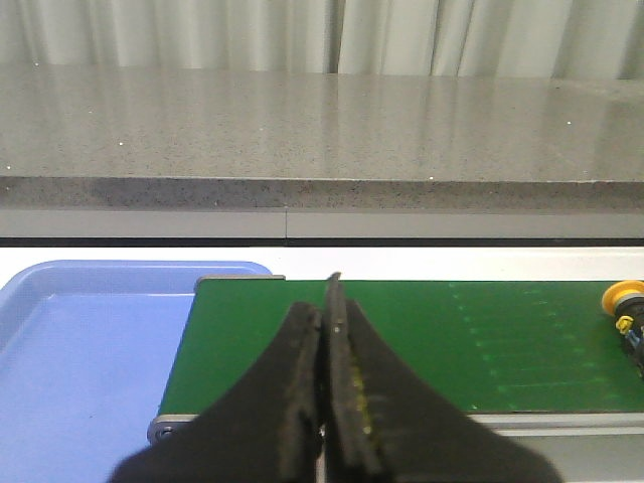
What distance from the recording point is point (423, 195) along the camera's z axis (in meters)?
0.596

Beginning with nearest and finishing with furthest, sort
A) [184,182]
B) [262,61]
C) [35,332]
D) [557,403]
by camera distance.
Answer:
[557,403] < [35,332] < [184,182] < [262,61]

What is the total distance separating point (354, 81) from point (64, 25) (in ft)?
2.069

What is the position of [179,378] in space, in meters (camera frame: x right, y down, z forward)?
(-0.098, 0.109, 0.338)

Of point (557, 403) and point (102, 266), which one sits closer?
point (557, 403)

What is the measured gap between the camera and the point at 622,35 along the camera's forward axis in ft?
3.653

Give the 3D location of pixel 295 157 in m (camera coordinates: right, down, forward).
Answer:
(-0.036, -0.081, 0.649)

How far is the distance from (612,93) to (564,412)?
0.907m

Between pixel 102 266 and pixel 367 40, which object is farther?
pixel 367 40

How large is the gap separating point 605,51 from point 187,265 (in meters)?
1.093

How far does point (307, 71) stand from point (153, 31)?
0.351m

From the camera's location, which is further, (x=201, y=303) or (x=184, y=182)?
(x=184, y=182)

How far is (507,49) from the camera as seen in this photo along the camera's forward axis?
3.771ft

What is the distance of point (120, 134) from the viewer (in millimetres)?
705

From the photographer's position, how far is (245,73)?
3.593 feet

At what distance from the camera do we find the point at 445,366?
0.354 metres

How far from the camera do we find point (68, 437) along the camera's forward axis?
1.213 ft

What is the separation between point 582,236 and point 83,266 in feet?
1.976

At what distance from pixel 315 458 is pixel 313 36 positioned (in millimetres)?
1090

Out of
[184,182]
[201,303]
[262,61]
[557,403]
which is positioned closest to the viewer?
[557,403]

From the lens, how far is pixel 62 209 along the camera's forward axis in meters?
0.593

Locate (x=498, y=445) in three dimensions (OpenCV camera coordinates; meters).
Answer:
(0.022, 0.028, 0.062)

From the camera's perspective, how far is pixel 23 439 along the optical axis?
0.367 meters
